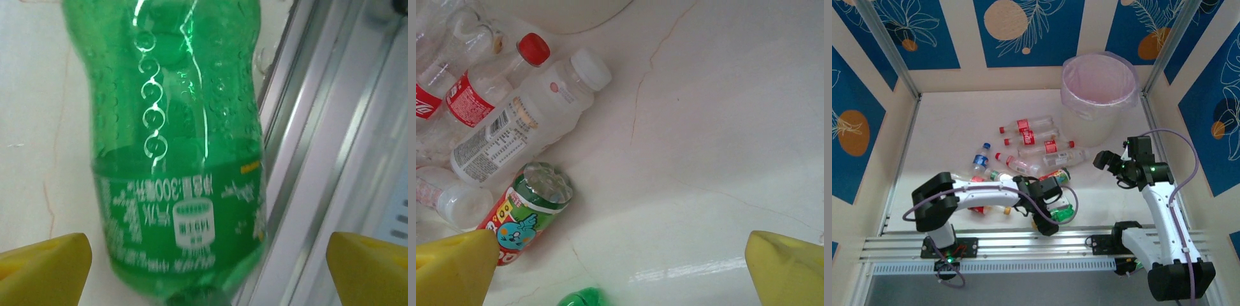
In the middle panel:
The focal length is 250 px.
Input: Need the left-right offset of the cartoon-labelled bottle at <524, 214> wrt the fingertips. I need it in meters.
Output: left by 0.094 meters
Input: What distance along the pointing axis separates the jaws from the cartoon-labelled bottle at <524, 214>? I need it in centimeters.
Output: about 12.1 centimeters
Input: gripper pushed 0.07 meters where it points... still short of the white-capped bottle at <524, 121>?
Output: yep
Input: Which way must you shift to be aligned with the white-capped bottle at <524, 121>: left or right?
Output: left
